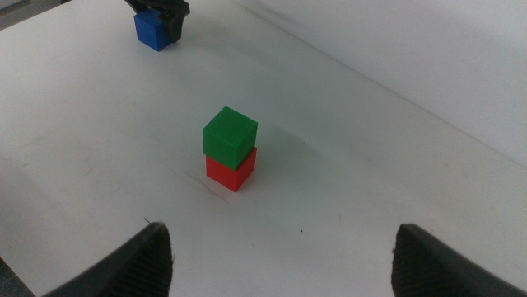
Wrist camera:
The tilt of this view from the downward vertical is 39 degrees.
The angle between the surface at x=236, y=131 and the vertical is 89 degrees.
